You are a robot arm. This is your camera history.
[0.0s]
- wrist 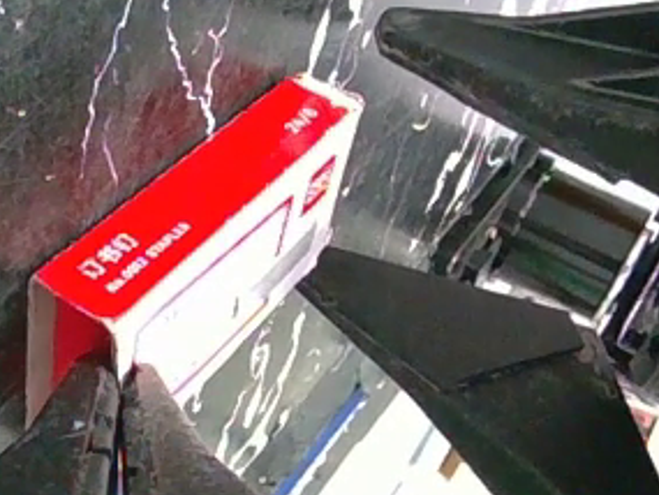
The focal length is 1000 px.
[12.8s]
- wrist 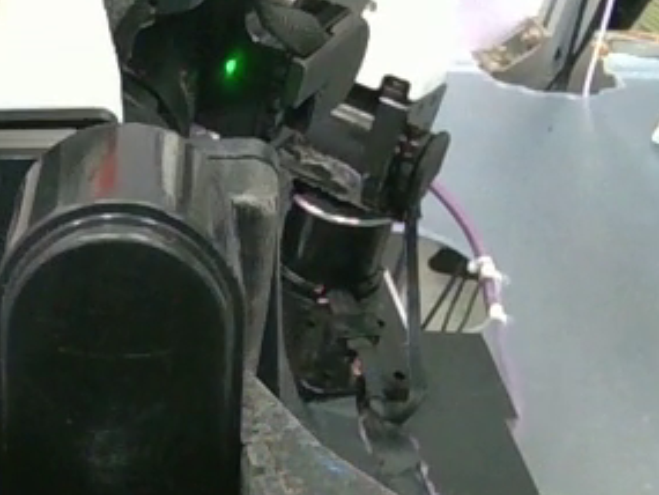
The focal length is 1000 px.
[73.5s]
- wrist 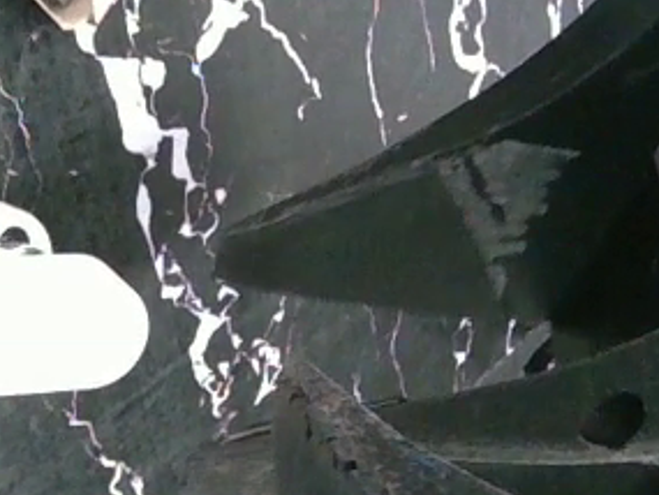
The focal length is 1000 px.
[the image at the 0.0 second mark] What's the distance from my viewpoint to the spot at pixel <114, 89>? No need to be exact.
It's 13 cm away.
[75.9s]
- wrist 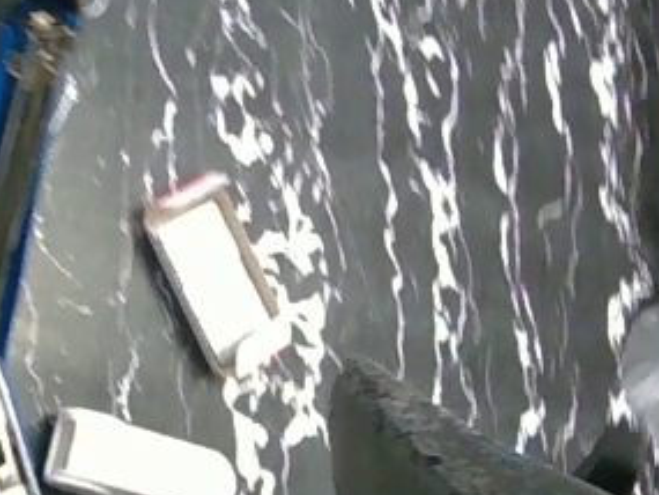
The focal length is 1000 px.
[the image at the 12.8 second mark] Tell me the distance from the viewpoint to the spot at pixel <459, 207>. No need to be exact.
69 cm.
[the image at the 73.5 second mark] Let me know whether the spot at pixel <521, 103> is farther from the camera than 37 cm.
no
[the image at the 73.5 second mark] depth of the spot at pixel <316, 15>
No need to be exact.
About 27 cm from the camera.
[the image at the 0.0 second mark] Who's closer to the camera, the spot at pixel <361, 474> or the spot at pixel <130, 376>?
I'd say the spot at pixel <130, 376>.
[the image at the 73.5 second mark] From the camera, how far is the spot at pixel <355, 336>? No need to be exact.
Roughly 34 cm.
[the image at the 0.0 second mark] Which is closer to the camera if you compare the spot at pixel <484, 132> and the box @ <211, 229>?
The box @ <211, 229> is the nearer one.
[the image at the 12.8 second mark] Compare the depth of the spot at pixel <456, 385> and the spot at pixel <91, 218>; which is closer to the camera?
The spot at pixel <91, 218>, by the look of it.
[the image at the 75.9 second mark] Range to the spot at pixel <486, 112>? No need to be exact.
It's roughly 59 cm from the lens.
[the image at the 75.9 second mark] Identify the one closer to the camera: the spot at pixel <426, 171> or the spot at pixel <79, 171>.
the spot at pixel <79, 171>
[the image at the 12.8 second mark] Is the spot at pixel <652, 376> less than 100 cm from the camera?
yes
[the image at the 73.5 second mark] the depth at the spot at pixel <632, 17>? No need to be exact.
It's about 19 cm away.
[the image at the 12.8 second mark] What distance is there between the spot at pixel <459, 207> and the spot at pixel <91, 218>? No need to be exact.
Estimated: 60 cm.
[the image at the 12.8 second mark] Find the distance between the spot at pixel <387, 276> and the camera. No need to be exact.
Close to 61 cm.
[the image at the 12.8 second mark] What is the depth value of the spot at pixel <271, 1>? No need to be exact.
29 cm.
